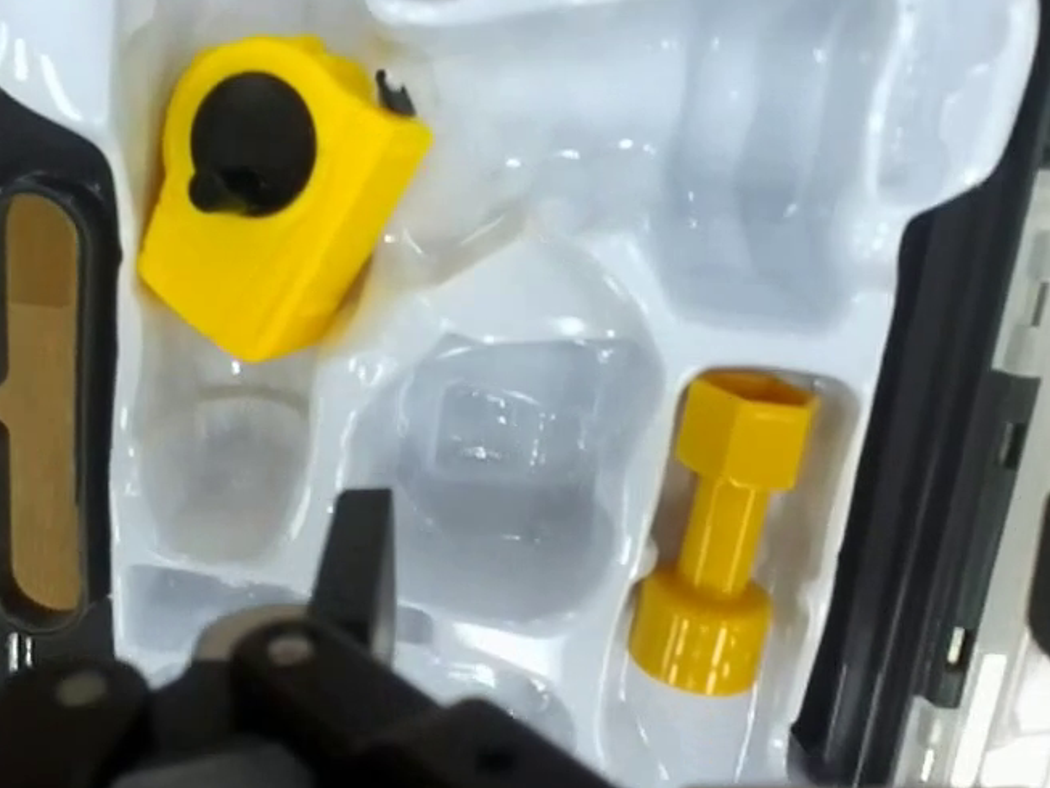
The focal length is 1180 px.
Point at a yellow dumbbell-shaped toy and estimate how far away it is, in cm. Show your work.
Position in the image: (703, 607)
Edges: (686, 690), (754, 371)
Apparent span = sqrt((754 - 686)^2 + (690 - 371)^2) = 326 px
Physical span: about 6.9 cm
Depth = focal length * physical span / apparent span = 1180 * 6.9 / 326 = 25.0 cm
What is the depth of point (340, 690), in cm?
10.9
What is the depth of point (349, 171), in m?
0.234
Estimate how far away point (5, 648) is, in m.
0.283
